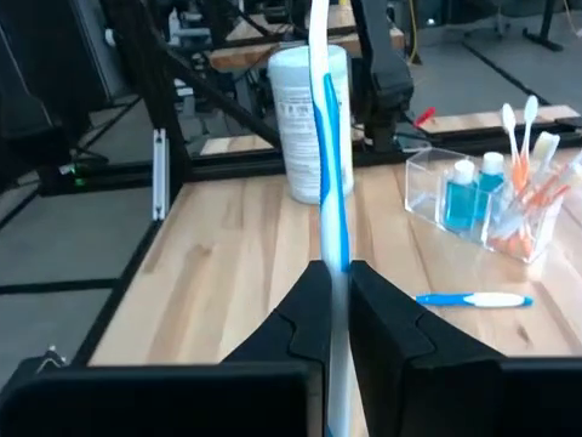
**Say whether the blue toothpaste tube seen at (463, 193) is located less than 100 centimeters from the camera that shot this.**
Yes.

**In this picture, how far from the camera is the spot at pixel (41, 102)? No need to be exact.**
63 centimeters.

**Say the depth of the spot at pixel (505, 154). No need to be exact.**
66 centimeters.

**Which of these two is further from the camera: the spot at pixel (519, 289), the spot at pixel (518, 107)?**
The spot at pixel (518, 107).

